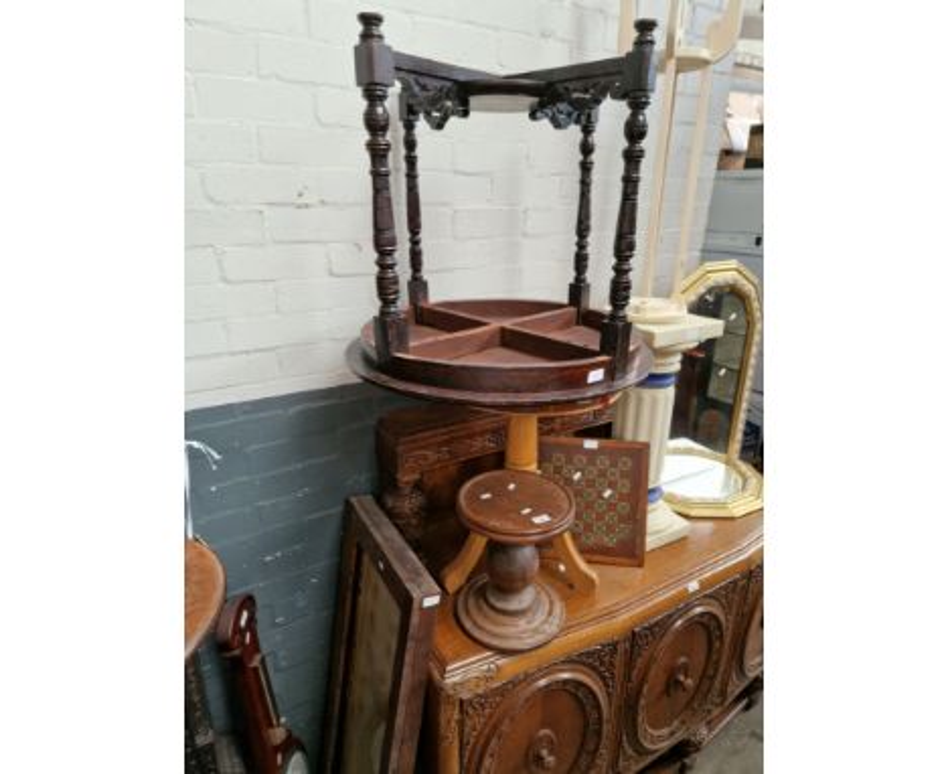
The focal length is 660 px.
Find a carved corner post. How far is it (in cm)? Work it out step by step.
Pixel: (628, 193)
Edges: (616, 375), (645, 19)
Apparent span = sqrt((645 - 616)^2 + (375 - 19)^2) = 357 px
Actual span: about 62.7 cm
Depth = focal length * actual span / apparent span = 660 * 62.7 / 357 = 115.9 cm
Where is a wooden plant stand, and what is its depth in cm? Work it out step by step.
Pixel: (513, 558)
Edges: (509, 649), (515, 471)
Apparent span = sqrt((515 - 509)^2 + (649 - 471)^2) = 178 px
Actual span: about 37.9 cm
Depth = focal length * actual span / apparent span = 660 * 37.9 / 178 = 140.5 cm
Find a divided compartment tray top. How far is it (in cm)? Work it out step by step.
Pixel: (501, 347)
Edges: (363, 343), (641, 347)
Apparent span = sqrt((641 - 363)^2 + (347 - 343)^2) = 278 px
Actual span: about 55.9 cm
Depth = focal length * actual span / apparent span = 660 * 55.9 / 278 = 132.7 cm
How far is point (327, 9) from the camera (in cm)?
138.9
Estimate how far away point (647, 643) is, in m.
1.626
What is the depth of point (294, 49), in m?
1.375
